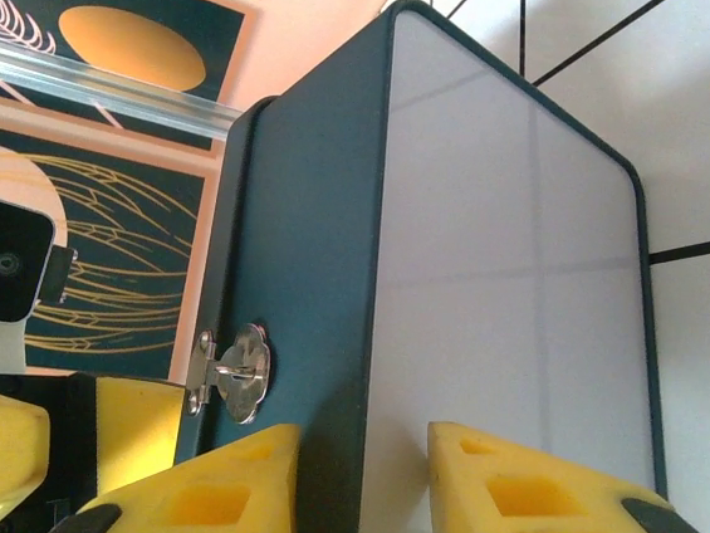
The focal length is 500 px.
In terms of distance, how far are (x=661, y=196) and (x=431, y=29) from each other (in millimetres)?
111

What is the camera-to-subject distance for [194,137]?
0.766m

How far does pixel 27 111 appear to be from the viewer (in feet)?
2.236

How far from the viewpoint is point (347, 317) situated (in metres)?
0.091

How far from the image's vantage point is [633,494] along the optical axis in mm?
63

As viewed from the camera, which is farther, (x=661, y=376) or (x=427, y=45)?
(x=661, y=376)

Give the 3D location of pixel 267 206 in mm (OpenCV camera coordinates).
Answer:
(-22, -15, 124)

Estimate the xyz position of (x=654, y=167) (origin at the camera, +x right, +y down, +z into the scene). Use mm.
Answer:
(107, -35, 175)

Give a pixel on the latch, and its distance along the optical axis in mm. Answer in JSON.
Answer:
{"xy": [235, 371], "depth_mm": 114}

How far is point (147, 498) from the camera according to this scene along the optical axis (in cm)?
6.6

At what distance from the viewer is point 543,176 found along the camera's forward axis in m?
0.138

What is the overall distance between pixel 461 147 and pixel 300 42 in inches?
21.11

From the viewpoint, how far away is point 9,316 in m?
0.175

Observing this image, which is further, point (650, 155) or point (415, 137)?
point (650, 155)

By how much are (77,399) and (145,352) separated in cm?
54.8

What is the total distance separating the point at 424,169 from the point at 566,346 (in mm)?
68

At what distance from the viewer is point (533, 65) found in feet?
0.814

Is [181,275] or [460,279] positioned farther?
[181,275]
